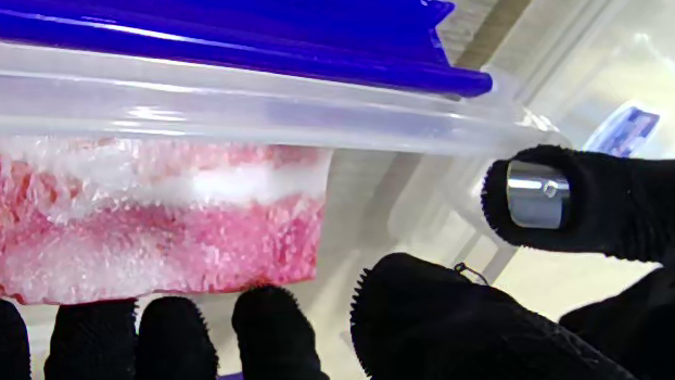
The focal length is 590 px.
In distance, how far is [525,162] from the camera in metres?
0.135

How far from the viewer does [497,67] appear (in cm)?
23.6

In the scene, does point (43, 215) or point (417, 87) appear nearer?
point (43, 215)

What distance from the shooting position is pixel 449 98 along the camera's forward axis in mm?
148

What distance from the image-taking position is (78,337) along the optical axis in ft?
0.364

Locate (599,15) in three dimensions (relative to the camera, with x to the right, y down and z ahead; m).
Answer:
(0.087, -0.058, 0.229)

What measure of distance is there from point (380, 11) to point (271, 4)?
3.0 cm

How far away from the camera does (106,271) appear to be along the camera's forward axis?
0.407 feet

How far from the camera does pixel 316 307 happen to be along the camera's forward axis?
271 mm

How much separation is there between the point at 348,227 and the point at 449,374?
0.174 metres

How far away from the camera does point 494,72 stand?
236 millimetres

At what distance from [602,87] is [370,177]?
0.360 feet

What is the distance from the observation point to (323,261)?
0.251 meters

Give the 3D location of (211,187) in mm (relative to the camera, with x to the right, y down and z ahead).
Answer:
(-29, -1, 134)

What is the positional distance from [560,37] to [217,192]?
152mm

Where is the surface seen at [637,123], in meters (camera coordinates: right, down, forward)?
(0.139, -0.029, 0.314)

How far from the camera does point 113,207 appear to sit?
12.0cm

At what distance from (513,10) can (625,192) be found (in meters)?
0.107
